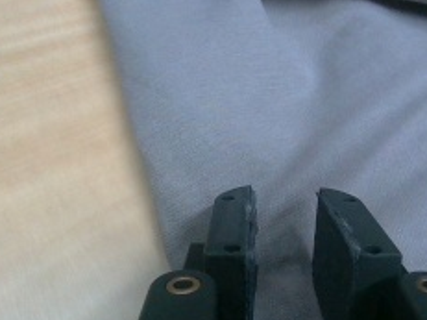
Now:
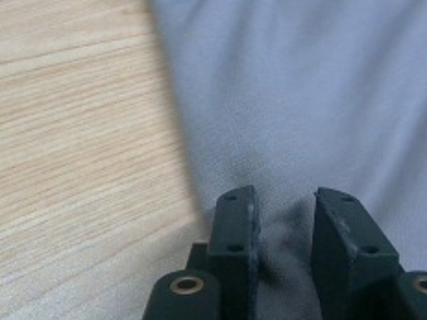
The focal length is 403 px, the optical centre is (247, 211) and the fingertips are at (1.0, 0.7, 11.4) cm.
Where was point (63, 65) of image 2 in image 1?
[22, 51]
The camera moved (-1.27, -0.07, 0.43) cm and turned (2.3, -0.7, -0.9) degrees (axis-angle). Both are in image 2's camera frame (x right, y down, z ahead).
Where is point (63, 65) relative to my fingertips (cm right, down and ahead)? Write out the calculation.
Same point in image 1: (22, 51)
Lens distortion: small
With the camera's turn undone = (22, 51) rotated by (-2.3, 0.7, 0.9) degrees = (34, 67)
Parallax in x = 34 - 63 = -29 px
Pixels from centre = 34 - 247 = -213 px
Depth = (focal length × move right - pixels from centre × move ahead) / parallax = (403 × (-1.27) - (-213) × 0.43) / (-29) = (-511.81 - (-91.59)) / (-29) = -420.22 / (-29) = 14.5 cm
Right of the camera = (x - centre x) × depth / focal length = (63 - 247) × 14.5 / 403 = -6.6 cm
Down from the camera = (y - centre y) × depth / focal length = (65 - 211) × 14.5 / 403 = -5.3 cm
From the fingertips = (right, down, depth) - fingertips = (-6.6, -5.3, 14.5) - (1.0, 0.7, 11.4) = (-7.6, -6.0, 3.1) cm
Is that point where the fingertips would close? no
